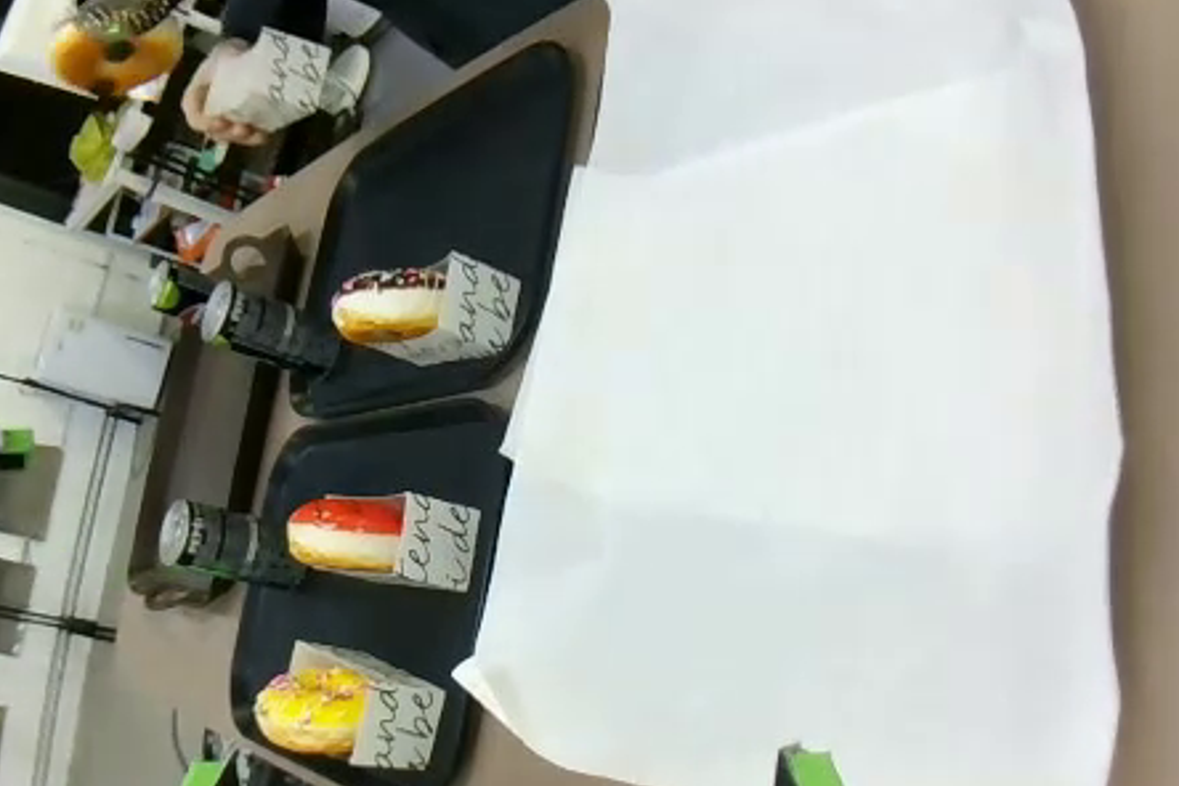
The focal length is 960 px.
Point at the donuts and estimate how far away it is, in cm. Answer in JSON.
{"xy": [391, 306], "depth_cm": 58.7}
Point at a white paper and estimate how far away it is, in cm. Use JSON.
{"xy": [827, 370], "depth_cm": 39.1}
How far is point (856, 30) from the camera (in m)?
0.407
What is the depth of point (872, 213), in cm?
39.1
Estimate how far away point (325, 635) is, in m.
0.705
